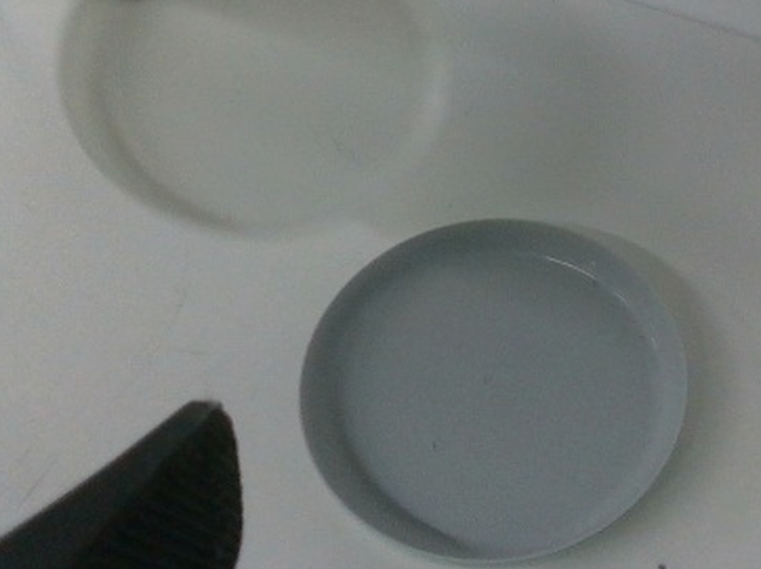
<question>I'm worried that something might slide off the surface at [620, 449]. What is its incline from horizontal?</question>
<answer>About 1 degree</answer>
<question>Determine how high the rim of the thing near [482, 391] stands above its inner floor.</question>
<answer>About 13 millimetres</answer>
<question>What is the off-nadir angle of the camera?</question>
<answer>About 37 degrees</answer>
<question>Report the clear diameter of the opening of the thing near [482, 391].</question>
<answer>About 177 millimetres</answer>
